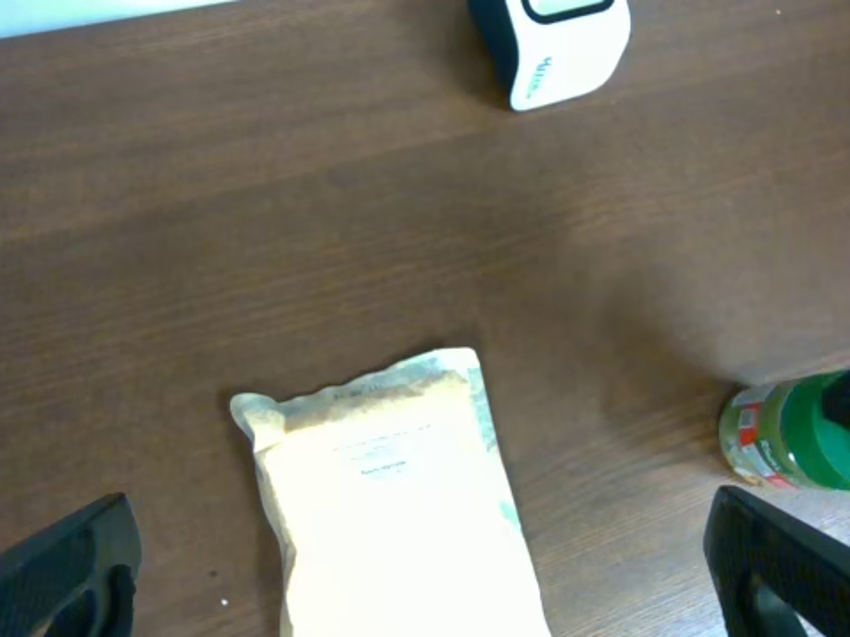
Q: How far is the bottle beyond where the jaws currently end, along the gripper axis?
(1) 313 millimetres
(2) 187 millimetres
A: 2
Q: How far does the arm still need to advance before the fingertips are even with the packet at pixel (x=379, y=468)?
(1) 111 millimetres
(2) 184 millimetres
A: 2
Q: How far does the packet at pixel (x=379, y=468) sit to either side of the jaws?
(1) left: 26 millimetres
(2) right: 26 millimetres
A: 1
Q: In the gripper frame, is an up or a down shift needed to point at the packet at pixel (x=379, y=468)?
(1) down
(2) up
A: 1
